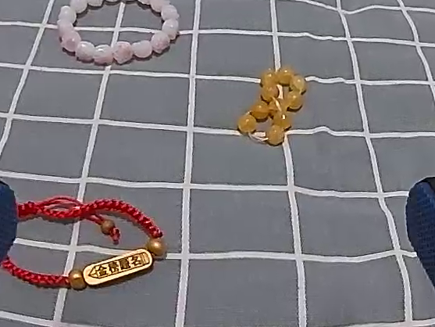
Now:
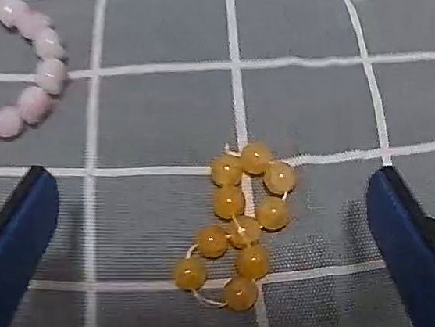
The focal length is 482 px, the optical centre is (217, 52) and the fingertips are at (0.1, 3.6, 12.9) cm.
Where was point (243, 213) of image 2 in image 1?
[277, 98]
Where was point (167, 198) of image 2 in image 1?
[235, 92]
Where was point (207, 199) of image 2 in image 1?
[257, 92]
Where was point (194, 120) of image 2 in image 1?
[251, 57]
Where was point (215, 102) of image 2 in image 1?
[263, 51]
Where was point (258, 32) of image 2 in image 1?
[289, 20]
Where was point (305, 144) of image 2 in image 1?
[311, 72]
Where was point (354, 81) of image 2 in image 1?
[341, 48]
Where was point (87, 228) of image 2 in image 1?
[190, 102]
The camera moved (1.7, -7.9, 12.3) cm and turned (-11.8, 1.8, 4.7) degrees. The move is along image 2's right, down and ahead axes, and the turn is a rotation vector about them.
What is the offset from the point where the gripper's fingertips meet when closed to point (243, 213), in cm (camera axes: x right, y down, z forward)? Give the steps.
Same point in image 1: (277, 98)
Lens distortion: small
With the camera's turn undone = (277, 98) rotated by (11.8, -1.8, -4.7) degrees = (261, -6)
Shift in y = -6 − 213 = -219 px
Pixels from centre = -6 − 52 = -58 px
Depth = (focal length × move down − pixels from centre × move ahead) ÷ shift = (482 × (-7.9) − (-58) × 12.3) ÷ (-219) = (-3807.8 − (-713.4)) ÷ (-219) = -3094.4 ÷ (-219) = 14.1 cm
Right of the camera ≈ 0.8 cm
Down from the camera ≈ 4.9 cm
Offset = (right, down, depth) − fingertips = (0.8, 4.9, 14.1) − (0.1, 3.6, 12.9) = (0.7, 1.3, 1.2) cm
If I closed now, would that point be between the fingertips? maybe
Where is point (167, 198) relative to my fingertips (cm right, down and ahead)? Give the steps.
Same point in image 1: (235, 92)
Lens distortion: small
With the camera's turn undone = (235, 92) rotated by (11.8, -1.8, -4.7) degrees = (219, -9)
Shift in y = -9 − 198 = -207 px
Pixels from centre = -9 − 52 = -61 px
Depth = (focal length × move down − pixels from centre × move ahead) ÷ shift = (482 × (-7.9) − (-61) × 12.3) ÷ (-207) = (-3807.8 − (-750.3)) ÷ (-207) = -3057.5 ÷ (-207) = 14.8 cm
Right of the camera = (x − centre x) × depth ÷ focal length = (167 − 217) × 14.8 ÷ 482 = -1.5 cm
Down from the camera = (y − centre y) × depth ÷ focal length = (198 − 52) × 14.8 ÷ 482 = 4.5 cm
Offset = (right, down, depth) − fingertips = (-1.5, 4.5, 14.8) − (0.1, 3.6, 12.9) = (-1.6, 0.9, 1.9) cm
If I closed now, would that point be between the fingertips? no
